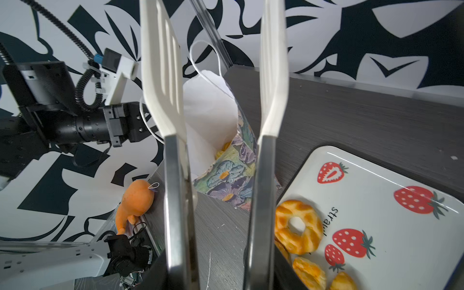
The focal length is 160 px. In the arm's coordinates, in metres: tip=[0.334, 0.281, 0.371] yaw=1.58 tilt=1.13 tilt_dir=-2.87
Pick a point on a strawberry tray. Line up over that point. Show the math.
Strawberry tray: pixel (394, 222)
Where the gripper would land: (219, 239)
Offset right in the picture ≈ 0.177 m
Offset up in the picture ≈ 0.044 m
Picture right, in the arm's axes = (cos(yaw), sin(yaw)) = (cos(1.58), sin(1.58)) = (-0.009, 1.000)
Picture up, in the arm's axes = (-sin(yaw), cos(yaw)) = (-1.000, -0.009)
Move = offset right · picture right + offset up · picture up = 0.177 · (-0.009, 1.000) + 0.044 · (-1.000, -0.009) = (-0.046, 0.177) m
Target = tip + move = (0.334, 0.281) + (-0.046, 0.177) = (0.288, 0.458) m
Distance to move = √((-0.046)² + 0.177²) = 0.183 m
Already lined up (within 0.02 m)? 0.183 ≥ 0.02, so no
